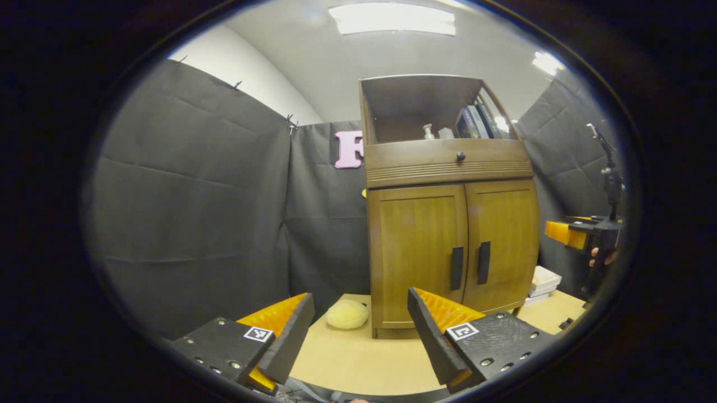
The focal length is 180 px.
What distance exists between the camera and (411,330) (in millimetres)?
417

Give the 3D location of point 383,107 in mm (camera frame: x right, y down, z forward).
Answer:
(129, -561, 783)

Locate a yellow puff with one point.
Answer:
[347, 314]

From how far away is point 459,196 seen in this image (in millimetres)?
409

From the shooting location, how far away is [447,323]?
83 millimetres

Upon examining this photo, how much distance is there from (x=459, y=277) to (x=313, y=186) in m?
0.854

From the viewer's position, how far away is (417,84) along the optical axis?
2.001 feet

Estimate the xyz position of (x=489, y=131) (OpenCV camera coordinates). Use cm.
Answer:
(48.4, -30.5, 47.4)

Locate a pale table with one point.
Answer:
(358, 358)

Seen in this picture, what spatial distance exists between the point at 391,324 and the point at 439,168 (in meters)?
0.516

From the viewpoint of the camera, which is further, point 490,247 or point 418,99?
point 418,99

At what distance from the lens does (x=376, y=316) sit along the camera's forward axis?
417 mm

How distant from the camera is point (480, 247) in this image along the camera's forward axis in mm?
366

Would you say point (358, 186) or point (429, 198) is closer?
point (429, 198)

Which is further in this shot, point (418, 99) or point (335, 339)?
point (418, 99)

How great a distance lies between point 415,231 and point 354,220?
0.533 meters

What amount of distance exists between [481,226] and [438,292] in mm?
226

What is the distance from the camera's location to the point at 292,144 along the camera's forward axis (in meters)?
1.023

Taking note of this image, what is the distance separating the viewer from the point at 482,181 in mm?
398
